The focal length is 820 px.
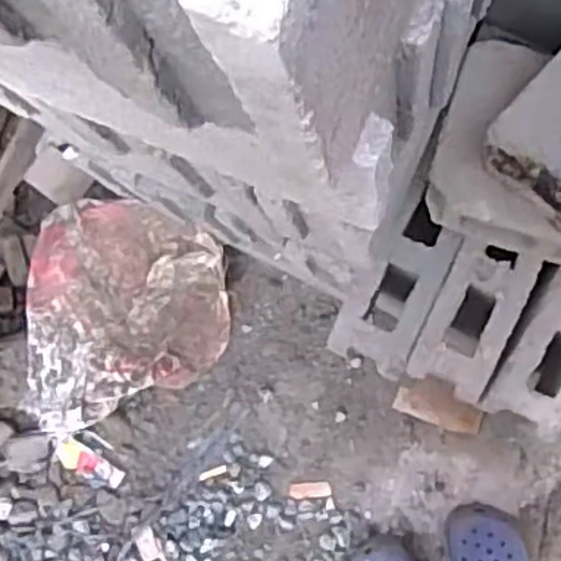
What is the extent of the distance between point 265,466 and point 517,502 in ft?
1.337

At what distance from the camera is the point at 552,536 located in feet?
4.126

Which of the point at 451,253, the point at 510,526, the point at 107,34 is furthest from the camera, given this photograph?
the point at 510,526

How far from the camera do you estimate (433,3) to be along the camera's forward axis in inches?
16.06

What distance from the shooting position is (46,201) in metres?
1.403

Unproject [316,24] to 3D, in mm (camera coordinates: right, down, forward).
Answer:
(11, -75, 243)

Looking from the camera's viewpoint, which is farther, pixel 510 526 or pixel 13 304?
pixel 13 304

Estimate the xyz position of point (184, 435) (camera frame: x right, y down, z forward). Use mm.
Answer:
(-153, 250, 1313)

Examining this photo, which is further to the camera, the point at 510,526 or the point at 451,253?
the point at 510,526

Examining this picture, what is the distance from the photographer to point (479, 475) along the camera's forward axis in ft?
4.202

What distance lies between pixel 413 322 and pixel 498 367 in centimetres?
11.3

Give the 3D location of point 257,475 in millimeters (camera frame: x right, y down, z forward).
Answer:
(-36, 313, 1304)

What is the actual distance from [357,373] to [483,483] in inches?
10.52

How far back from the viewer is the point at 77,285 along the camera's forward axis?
124.8 centimetres

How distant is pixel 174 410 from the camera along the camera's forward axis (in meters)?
1.314

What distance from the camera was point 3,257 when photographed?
52.81 inches

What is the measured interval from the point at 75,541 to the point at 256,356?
400 mm

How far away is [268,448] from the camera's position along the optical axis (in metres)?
1.313

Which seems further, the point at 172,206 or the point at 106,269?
the point at 106,269

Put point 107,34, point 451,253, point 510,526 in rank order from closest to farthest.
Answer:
point 107,34 < point 451,253 < point 510,526

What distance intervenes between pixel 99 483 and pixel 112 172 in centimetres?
52.1

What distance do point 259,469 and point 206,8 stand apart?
114.9 cm

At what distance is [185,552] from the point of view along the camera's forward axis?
1.289 m
